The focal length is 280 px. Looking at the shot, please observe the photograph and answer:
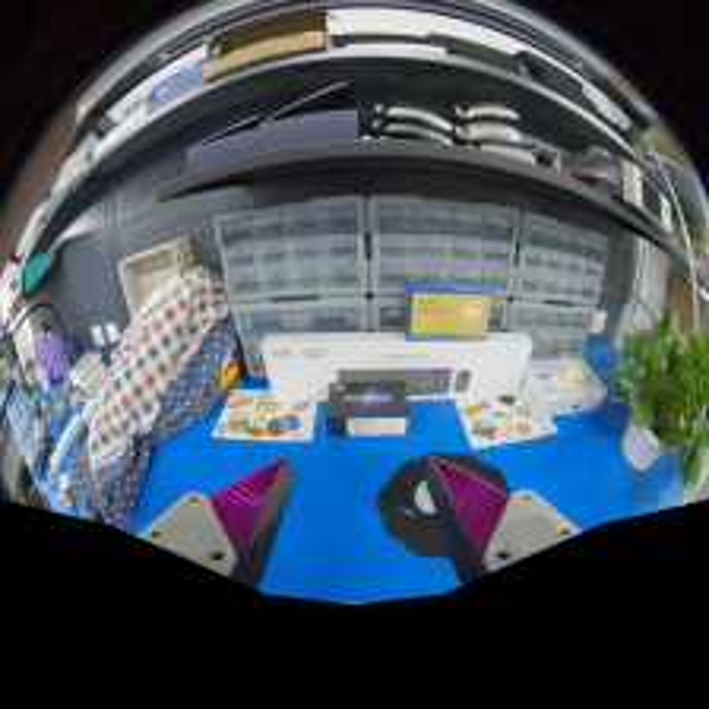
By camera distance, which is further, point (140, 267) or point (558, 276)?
point (140, 267)

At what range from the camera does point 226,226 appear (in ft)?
1.465

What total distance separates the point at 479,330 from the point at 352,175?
1.415 feet

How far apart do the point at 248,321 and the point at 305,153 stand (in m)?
0.377

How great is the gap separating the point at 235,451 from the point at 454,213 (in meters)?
0.582

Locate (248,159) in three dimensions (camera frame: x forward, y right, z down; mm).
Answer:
(266, -135, -246)

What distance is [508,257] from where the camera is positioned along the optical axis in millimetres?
450

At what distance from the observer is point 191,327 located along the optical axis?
0.541m

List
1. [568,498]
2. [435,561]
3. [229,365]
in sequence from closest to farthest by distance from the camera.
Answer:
[435,561], [568,498], [229,365]

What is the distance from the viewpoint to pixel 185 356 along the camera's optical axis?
50.1 cm

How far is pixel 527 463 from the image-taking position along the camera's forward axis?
0.392 m

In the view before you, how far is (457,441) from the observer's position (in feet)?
1.507

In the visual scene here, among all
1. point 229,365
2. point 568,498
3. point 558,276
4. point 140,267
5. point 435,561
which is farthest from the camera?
point 140,267

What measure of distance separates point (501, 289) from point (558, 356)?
0.277 metres

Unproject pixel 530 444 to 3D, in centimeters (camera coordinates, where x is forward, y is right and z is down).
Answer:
(42.6, 33.1, 17.2)

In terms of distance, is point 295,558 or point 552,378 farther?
point 552,378

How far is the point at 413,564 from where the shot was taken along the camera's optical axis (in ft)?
0.915

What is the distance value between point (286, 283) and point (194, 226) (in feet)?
1.240

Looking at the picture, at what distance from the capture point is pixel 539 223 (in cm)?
39.8

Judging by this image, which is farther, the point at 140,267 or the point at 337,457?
the point at 140,267

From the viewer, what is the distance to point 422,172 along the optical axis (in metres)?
0.517

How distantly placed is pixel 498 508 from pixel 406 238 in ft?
1.471

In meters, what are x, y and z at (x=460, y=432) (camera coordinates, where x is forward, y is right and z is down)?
(0.477, 0.197, 0.146)
